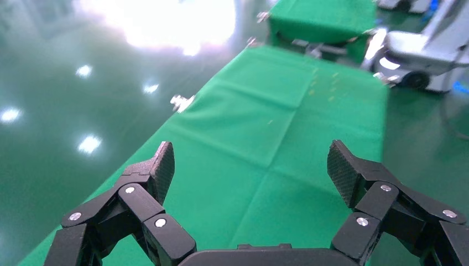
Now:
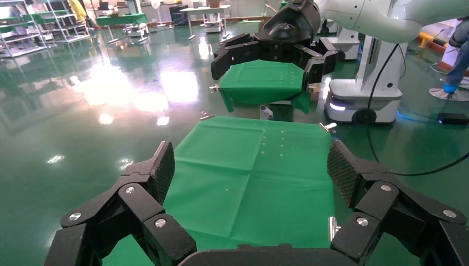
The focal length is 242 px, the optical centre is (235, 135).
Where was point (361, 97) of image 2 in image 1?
[422, 56]
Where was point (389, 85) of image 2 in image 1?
[461, 48]
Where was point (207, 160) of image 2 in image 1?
[252, 90]
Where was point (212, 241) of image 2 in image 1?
[252, 168]
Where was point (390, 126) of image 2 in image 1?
[441, 96]
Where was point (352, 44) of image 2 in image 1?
out of view
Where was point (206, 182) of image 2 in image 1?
[249, 110]
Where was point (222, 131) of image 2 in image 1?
[269, 62]
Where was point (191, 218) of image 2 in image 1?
[232, 142]
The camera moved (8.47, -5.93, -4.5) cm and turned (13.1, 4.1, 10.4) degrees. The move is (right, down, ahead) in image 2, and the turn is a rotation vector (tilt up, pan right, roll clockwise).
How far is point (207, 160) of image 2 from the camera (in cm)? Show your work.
In image 1: (252, 90)
Lens distortion: small
With the camera's turn undone = (252, 90) rotated by (-13.1, -4.1, -10.4) degrees = (231, 145)
Shift in x = 231 − 207 = 24 px
Pixels from centre = 231 − 235 = -4 px
Depth = (focal length × move right − pixels from centre × move ahead) / shift = (242 × 8.47 − (-4) × (-4.5)) / 24 = (2049.74 − 18) / 24 = 2031.74 / 24 = 84.7 cm
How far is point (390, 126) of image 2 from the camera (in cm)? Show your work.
In image 1: (441, 96)
Lens distortion: small
With the camera's turn undone = (441, 96) rotated by (-13.1, -4.1, -10.4) degrees = (404, 120)
Shift in x = 404 − 390 = 14 px
Pixels from centre = 404 − 235 = 169 px
Depth = (focal length × move right − pixels from centre × move ahead) / shift = (242 × 8.47 − 169 × (-4.5)) / 14 = (2049.74 − (-760.5)) / 14 = 2810.24 / 14 = 200.7 cm
